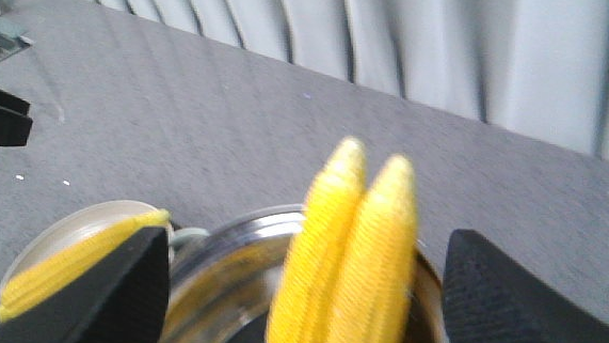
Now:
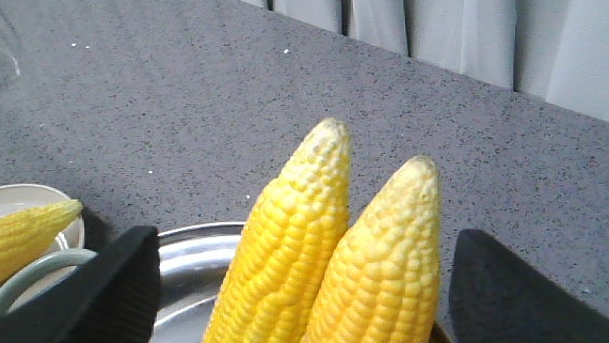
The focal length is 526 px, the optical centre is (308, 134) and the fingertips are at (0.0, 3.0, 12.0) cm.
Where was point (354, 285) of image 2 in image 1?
[372, 223]
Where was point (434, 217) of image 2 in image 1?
[412, 186]
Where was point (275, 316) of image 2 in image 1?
[329, 249]
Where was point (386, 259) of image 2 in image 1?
[388, 207]
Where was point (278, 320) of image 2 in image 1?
[331, 251]
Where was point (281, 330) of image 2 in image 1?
[332, 258]
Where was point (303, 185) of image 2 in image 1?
[340, 173]
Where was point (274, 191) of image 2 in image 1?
[324, 178]
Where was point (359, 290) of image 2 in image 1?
[375, 225]
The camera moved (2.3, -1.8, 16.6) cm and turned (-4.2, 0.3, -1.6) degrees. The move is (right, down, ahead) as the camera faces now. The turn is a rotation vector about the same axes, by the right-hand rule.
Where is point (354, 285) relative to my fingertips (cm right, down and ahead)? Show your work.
Same point in image 1: (372, 223)
Lens distortion: small
Corrected for the turn = (372, 223) rotated by (4.2, -0.3, 1.6) degrees = (367, 185)
Shift in y = 185 - 285 = -100 px
Pixels from centre = 185 - 134 = 51 px
Depth = (focal length × move down - pixels from centre × move ahead) / shift = (526 × (-1.8) - 51 × 16.6) / (-100) = (-946.8 - 846.6) / (-100) = -1793.4 / (-100) = 17.9 cm
Right of the camera = (x - centre x) × depth / focal length = (354 - 308) × 17.9 / 526 = 1.6 cm
Down from the camera = (y - centre y) × depth / focal length = (285 - 134) × 17.9 / 526 = 5.1 cm
From the fingertips = (right, down, depth) - fingertips = (1.6, 5.1, 17.9) - (0.0, 3.0, 12.0) = (1.6, 2.1, 5.9) cm
Between the fingers? no
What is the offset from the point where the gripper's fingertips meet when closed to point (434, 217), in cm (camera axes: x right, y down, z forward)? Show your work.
Same point in image 1: (412, 186)
Lens distortion: small
Corrected for the turn = (412, 186) rotated by (4.2, -0.3, 1.6) degrees = (408, 150)
Shift in y = 150 - 217 = -67 px
Pixels from centre = 150 - 134 = 16 px
Depth = (focal length × move down - pixels from centre × move ahead) / shift = (526 × (-1.8) - 16 × 16.6) / (-67) = (-946.8 - 265.6) / (-67) = -1212.4 / (-67) = 18.1 cm
Right of the camera = (x - centre x) × depth / focal length = (434 - 308) × 18.1 / 526 = 4.3 cm
Down from the camera = (y - centre y) × depth / focal length = (217 - 134) × 18.1 / 526 = 2.9 cm
From the fingertips = (right, down, depth) - fingertips = (4.3, 2.9, 18.1) - (0.0, 3.0, 12.0) = (4.3, -0.1, 6.1) cm
Between the fingers? no
